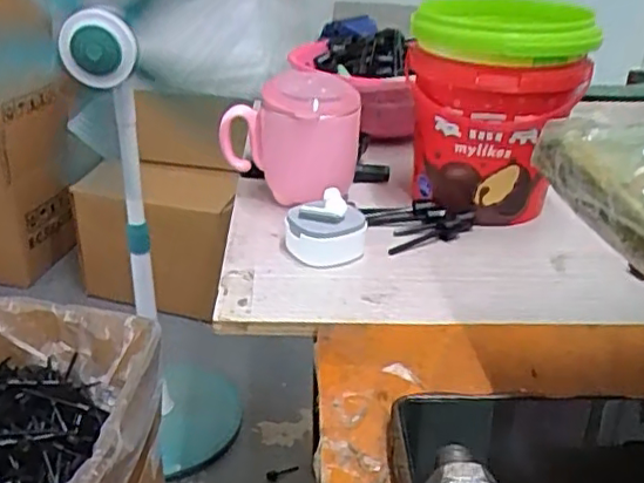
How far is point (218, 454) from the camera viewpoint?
126.9 centimetres

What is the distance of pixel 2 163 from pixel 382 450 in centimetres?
162.9

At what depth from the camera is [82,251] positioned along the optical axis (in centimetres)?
176.0

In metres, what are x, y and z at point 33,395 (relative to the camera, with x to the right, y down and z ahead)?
(-0.372, 0.199, 0.868)

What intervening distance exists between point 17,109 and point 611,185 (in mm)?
1713

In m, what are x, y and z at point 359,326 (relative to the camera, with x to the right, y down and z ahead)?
(0.023, 0.052, 0.421)

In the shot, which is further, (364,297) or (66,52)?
(66,52)

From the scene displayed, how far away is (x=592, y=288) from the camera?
1.574 feet

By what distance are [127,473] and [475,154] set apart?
1.484 feet

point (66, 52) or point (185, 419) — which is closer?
point (66, 52)

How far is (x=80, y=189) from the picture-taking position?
1673 mm

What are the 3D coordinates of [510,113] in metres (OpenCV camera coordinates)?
(0.136, -0.093, 0.505)

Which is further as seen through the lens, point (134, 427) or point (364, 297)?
point (134, 427)

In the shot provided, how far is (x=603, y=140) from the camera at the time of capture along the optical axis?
1.011 feet

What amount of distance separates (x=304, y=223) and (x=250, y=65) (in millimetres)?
1117

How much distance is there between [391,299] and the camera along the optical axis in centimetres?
45.3

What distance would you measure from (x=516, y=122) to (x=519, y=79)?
3.6 cm

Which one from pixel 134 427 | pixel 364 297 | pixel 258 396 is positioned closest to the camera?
pixel 364 297

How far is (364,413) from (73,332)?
65.6 cm

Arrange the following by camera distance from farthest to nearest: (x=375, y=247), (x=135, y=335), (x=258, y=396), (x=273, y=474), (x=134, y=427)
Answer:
(x=258, y=396) > (x=273, y=474) > (x=135, y=335) > (x=134, y=427) > (x=375, y=247)

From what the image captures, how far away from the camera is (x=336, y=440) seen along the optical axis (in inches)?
13.08

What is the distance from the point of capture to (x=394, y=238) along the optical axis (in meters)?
0.53

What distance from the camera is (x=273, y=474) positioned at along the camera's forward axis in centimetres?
125.0
